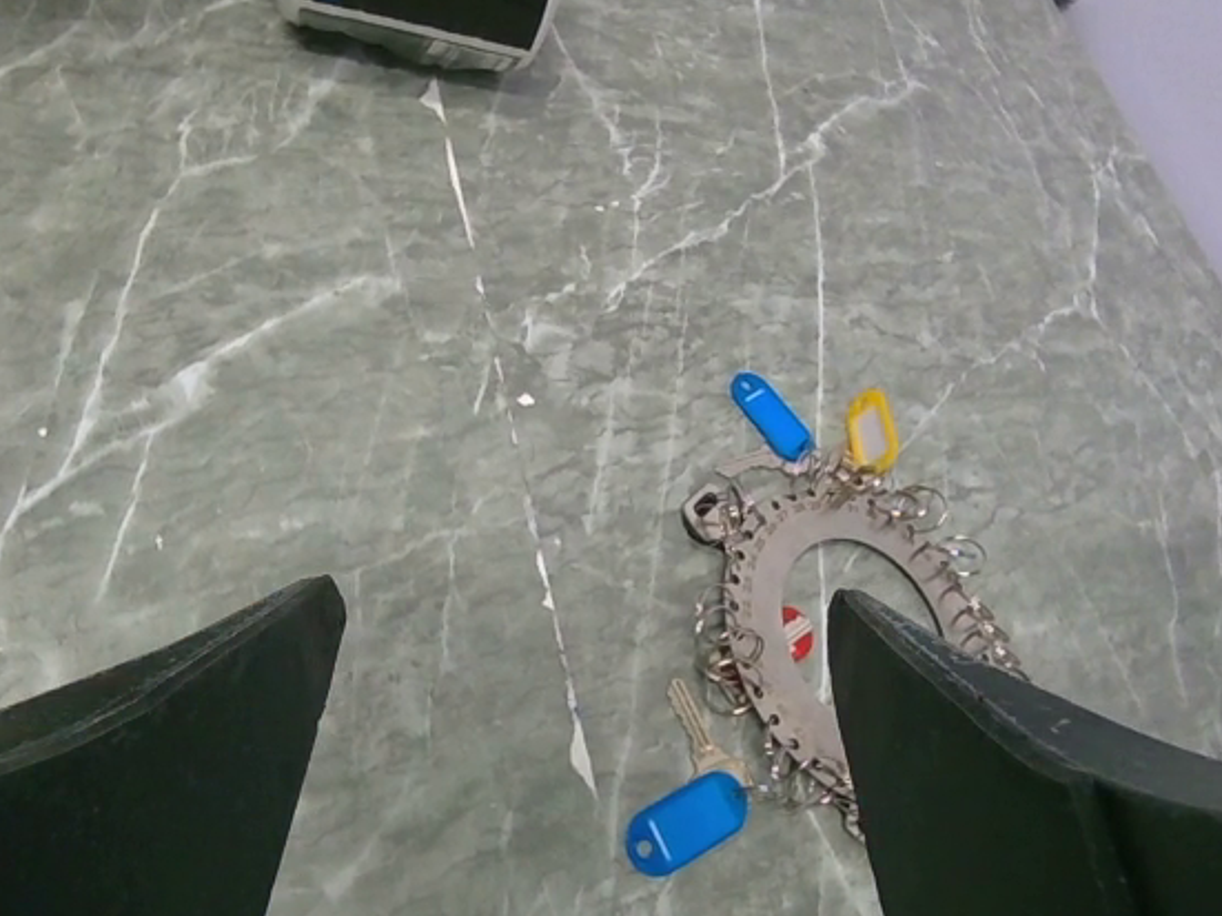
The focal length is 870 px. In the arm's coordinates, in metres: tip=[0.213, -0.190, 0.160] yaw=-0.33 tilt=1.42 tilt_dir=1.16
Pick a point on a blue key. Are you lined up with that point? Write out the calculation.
Blue key: pixel (690, 821)
Going straight down, the gripper lands at: (392, 773)
Gap right in the image ≈ 0.101 m
Gap up in the image ≈ -0.007 m
Image right, in the arm's axes = (cos(yaw), sin(yaw)) = (cos(-0.33), sin(-0.33)) = (0.946, -0.324)
Image up, in the arm's axes = (-sin(yaw), cos(yaw)) = (0.324, 0.946)
Move = gap right × image right + gap up × image up = 0.101 × (0.946, -0.324) + (-0.007) × (0.324, 0.946) = (0.093, -0.039) m
Target = tip + move = (0.213, -0.190) + (0.093, -0.039) = (0.306, -0.229) m
Distance to move = √(0.093² + (-0.039)²) = 0.101 m
Lined up (within 0.02 m)? 0.101 ≥ 0.02, so no
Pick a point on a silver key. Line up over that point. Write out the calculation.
Silver key: pixel (710, 759)
Going straight down, the gripper lands at: (392, 773)
Gap right in the image ≈ 0.112 m
Gap up in the image ≈ 0.016 m
Image right, in the arm's axes = (cos(yaw), sin(yaw)) = (cos(-0.33), sin(-0.33)) = (0.946, -0.324)
Image up, in the arm's axes = (-sin(yaw), cos(yaw)) = (0.324, 0.946)
Move = gap right × image right + gap up × image up = 0.112 × (0.946, -0.324) + 0.016 × (0.324, 0.946) = (0.111, -0.021) m
Target = tip + move = (0.213, -0.190) + (0.111, -0.021) = (0.324, -0.211) m
Distance to move = √(0.111² + (-0.021)²) = 0.113 m
Already lined up (within 0.02 m)? 0.113 ≥ 0.02, so no
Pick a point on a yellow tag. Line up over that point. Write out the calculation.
Yellow tag: pixel (872, 433)
Going straight down, the gripper lands at: (392, 773)
Gap right in the image ≈ 0.205 m
Gap up in the image ≈ 0.179 m
Image right, in the arm's axes = (cos(yaw), sin(yaw)) = (cos(-0.33), sin(-0.33)) = (0.946, -0.324)
Image up, in the arm's axes = (-sin(yaw), cos(yaw)) = (0.324, 0.946)
Move = gap right × image right + gap up × image up = 0.205 × (0.946, -0.324) + 0.179 × (0.324, 0.946) = (0.252, 0.103) m
Target = tip + move = (0.213, -0.190) + (0.252, 0.103) = (0.465, -0.087) m
Distance to move = √(0.252² + 0.103²) = 0.272 m
Already lined up (within 0.02 m)? 0.272 ≥ 0.02, so no
